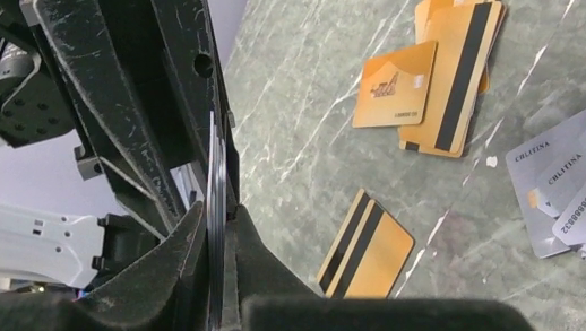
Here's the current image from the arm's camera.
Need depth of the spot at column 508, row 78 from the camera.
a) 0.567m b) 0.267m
b) 0.267m
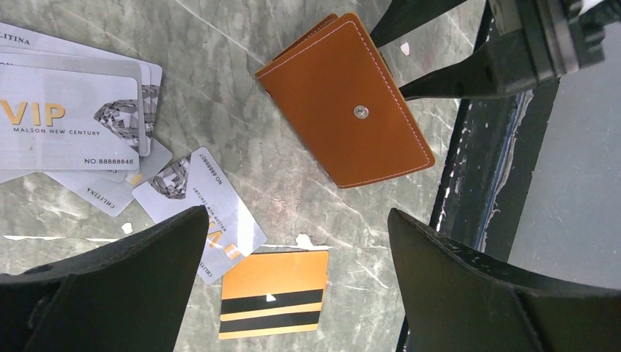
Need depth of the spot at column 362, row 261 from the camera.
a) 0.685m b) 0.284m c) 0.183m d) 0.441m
b) 0.284m
